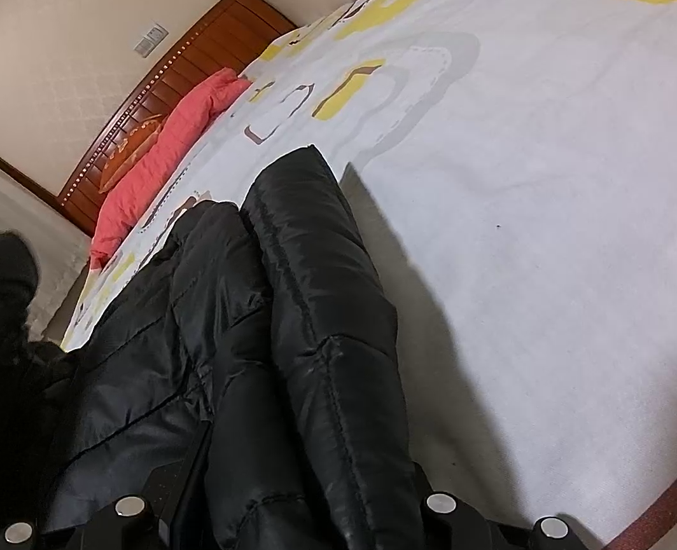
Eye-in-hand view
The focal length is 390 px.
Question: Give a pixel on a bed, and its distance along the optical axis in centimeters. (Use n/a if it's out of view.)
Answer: <567, 239>, 8.6 cm

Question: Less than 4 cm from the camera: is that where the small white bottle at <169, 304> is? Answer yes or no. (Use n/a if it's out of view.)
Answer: n/a

